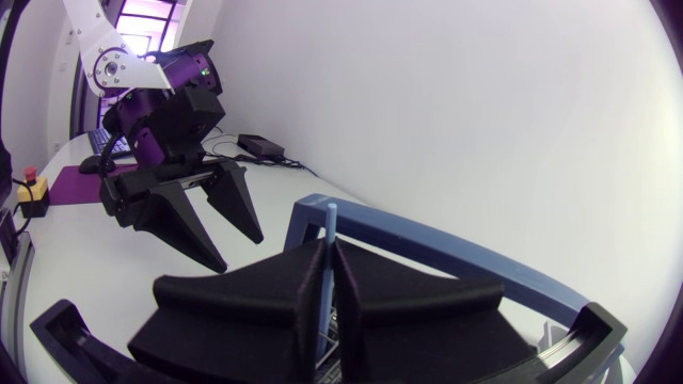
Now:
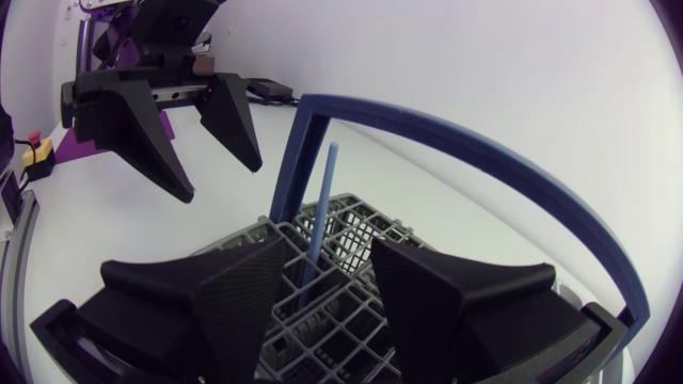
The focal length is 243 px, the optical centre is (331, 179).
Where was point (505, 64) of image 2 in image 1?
[491, 122]
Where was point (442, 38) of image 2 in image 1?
[430, 99]
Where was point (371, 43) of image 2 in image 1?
[362, 104]
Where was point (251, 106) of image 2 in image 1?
[243, 164]
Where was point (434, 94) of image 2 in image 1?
[423, 155]
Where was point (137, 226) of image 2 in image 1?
[140, 290]
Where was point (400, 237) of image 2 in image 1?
hidden
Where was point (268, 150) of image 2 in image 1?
[263, 216]
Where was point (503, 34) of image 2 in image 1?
[489, 92]
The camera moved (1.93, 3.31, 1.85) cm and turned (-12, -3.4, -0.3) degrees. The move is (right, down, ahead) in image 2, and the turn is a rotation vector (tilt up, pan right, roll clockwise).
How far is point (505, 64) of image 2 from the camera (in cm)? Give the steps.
Match in image 1: (491, 122)
Lens distortion: too large to triangulate
Estimated depth ≈ 43.2 cm
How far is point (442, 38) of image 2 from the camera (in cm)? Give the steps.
Match in image 1: (430, 99)
Lens distortion: too large to triangulate
Estimated depth ≈ 53.1 cm
